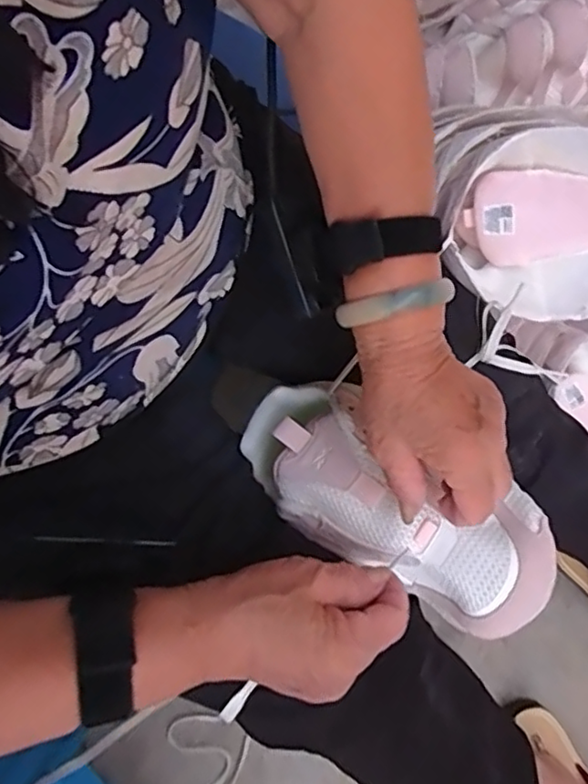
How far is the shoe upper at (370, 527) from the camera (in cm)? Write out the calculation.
Edge pixels: (252, 415), (550, 599)
Actual span ≈ 22.9 cm
Span in the image = sqrt((550 - 252)^2 + (599 - 415)^2) = 350 px
Focal length ≈ 610 px
Depth = focal length * actual span / span in the image = 610 * 22.9 / 350 = 39.9 cm
